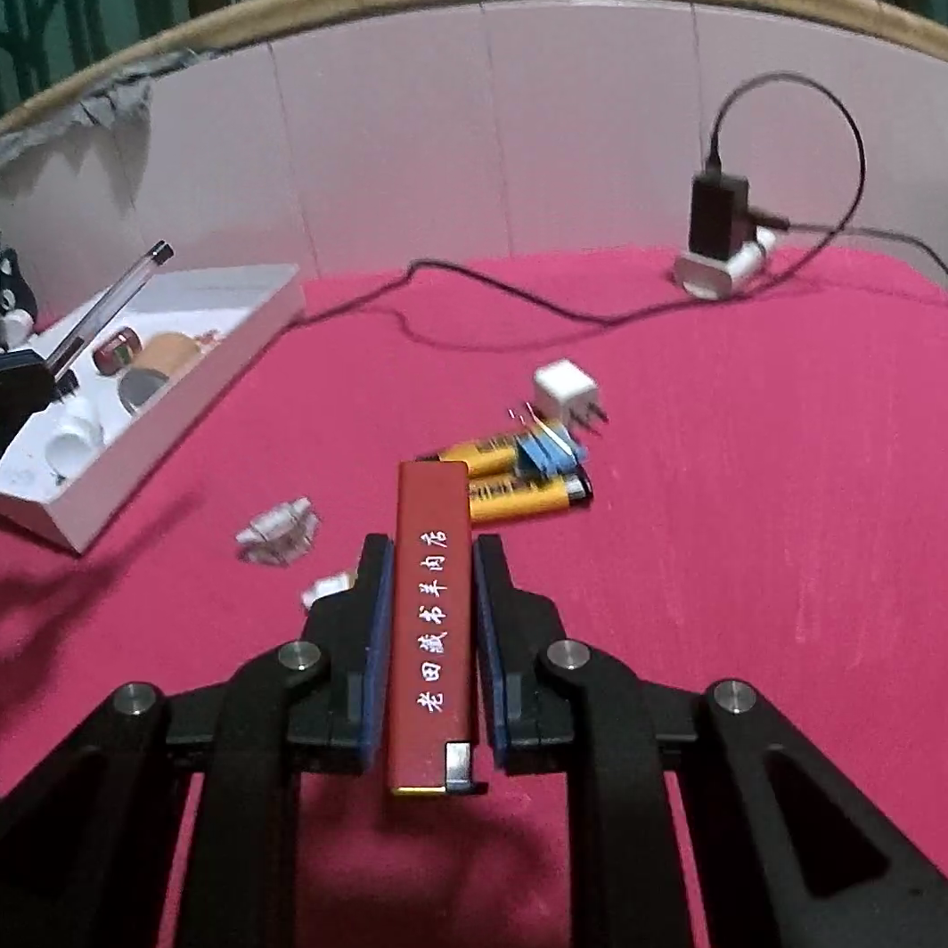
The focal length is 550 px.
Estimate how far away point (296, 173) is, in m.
0.484
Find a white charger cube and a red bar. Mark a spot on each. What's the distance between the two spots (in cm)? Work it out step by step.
White charger cube: at (567, 393), depth ≈ 28.2 cm
Red bar: at (429, 690), depth ≈ 8.9 cm
Gap in the image plane ≈ 9.2 cm
Depth gap = 28.2 - 8.9 = 19.3 cm
Straight-line distance = sqrt(gap in the image plane^2 + depth gap^2) = sqrt(9.2^2 + 19.3^2) = 21.4 cm
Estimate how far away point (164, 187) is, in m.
0.495
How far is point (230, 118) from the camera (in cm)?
45.4
